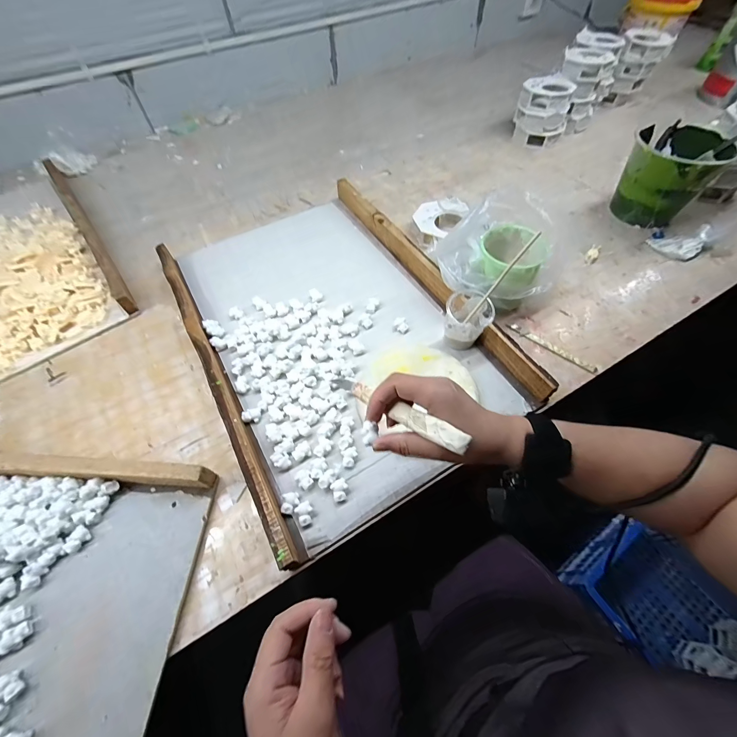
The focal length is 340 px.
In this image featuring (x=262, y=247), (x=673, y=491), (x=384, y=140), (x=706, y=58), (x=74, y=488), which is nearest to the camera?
(x=673, y=491)

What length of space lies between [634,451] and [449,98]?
122.4cm

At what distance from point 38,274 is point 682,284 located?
116.4cm

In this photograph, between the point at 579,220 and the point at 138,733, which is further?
the point at 579,220

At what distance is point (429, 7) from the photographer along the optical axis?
1.084 metres

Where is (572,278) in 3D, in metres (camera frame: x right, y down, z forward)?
(0.371, -0.163, 0.609)

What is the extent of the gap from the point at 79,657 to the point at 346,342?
1.484 feet

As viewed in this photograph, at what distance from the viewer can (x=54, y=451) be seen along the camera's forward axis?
452mm

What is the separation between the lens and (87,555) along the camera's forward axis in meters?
0.378

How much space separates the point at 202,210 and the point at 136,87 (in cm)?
48.4

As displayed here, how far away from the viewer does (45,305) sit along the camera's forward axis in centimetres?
56.4

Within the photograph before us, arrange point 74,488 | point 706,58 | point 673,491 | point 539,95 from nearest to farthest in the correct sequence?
point 673,491 → point 74,488 → point 539,95 → point 706,58

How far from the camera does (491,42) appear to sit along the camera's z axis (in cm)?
121.9

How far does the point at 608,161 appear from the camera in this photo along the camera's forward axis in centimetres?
80.1

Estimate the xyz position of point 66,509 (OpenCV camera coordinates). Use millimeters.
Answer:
(-345, 161, 382)

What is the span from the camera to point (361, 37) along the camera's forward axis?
105.3 cm

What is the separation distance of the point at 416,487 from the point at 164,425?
13.97 inches

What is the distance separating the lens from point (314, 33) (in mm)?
986

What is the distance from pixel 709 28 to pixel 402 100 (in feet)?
4.078

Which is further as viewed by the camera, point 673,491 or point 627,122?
point 627,122

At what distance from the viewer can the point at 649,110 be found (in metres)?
1.002

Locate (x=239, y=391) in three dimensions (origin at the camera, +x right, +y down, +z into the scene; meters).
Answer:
(-0.185, 0.033, 0.481)

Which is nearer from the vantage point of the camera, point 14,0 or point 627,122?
point 14,0
